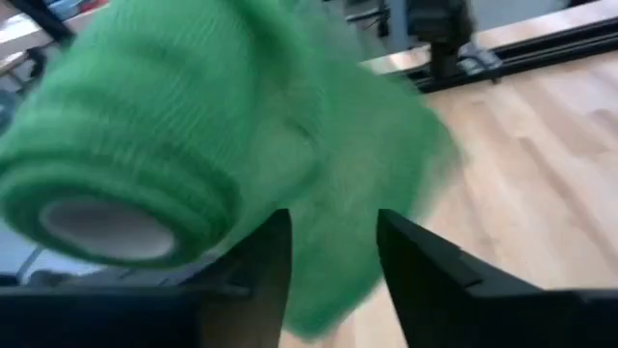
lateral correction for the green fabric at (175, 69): Left: 4 cm.
